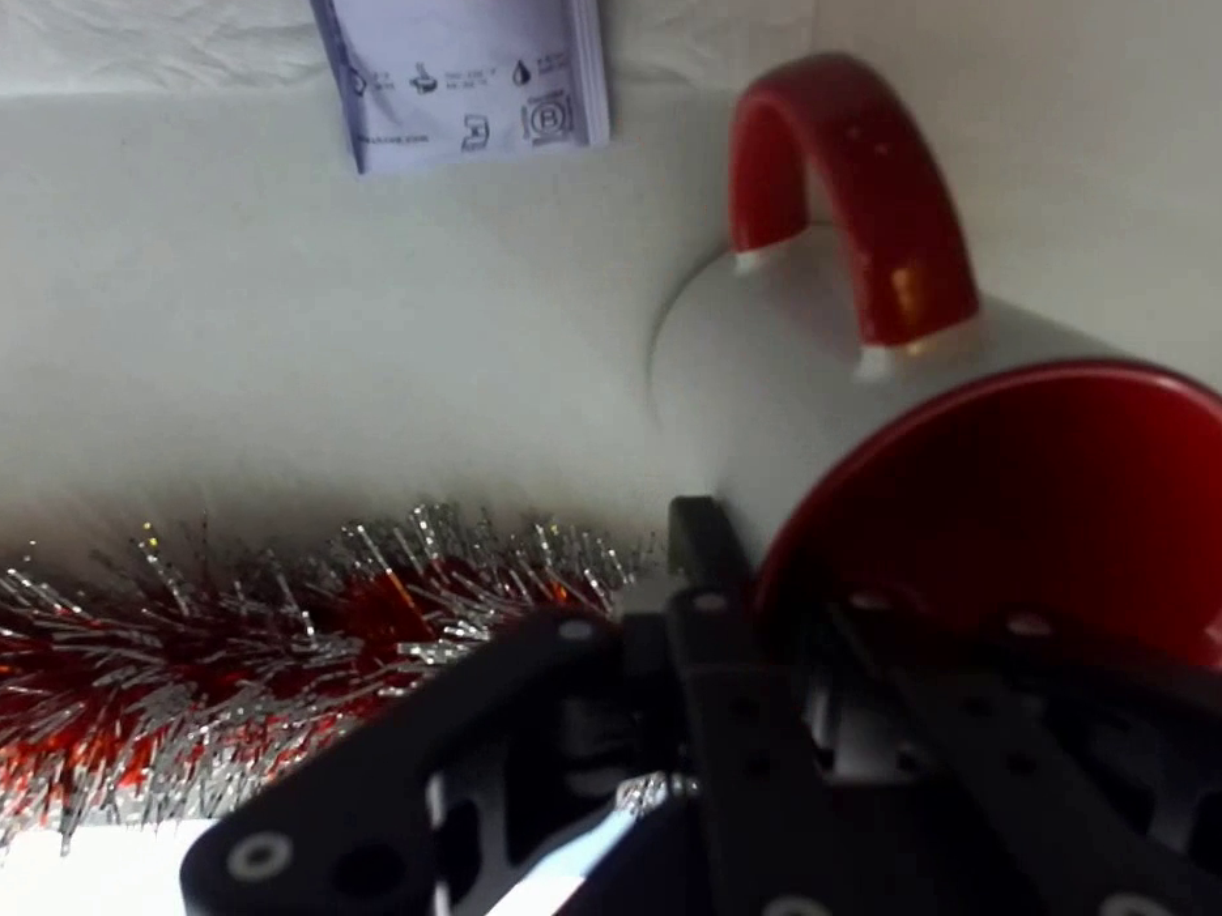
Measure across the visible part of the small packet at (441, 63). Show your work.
Real size ≈ 5.7 cm
Opposite edges: (334, 75), (601, 47)
Size in the image = √((601 - 334)² + (75 - 47)²) = 268 px
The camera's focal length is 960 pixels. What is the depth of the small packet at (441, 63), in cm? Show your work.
Depth = focal length × real size / size in the image = 960 × 5.7 / 268 = 20.4 cm
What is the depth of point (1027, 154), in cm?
23.1
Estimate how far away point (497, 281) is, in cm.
23.8
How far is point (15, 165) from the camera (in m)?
0.218
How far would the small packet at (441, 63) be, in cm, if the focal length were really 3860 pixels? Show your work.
Depth = focal length × real size / size in the image = 3860 × 5.7 / 268 = 82.1 cm
